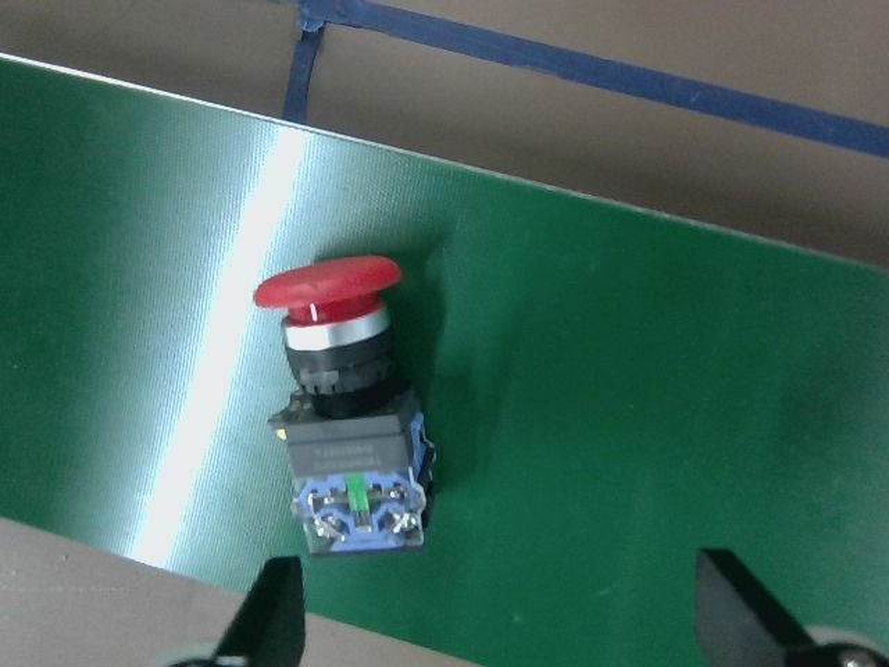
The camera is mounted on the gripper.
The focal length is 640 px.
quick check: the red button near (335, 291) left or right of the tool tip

Left

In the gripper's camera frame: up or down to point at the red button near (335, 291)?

Up

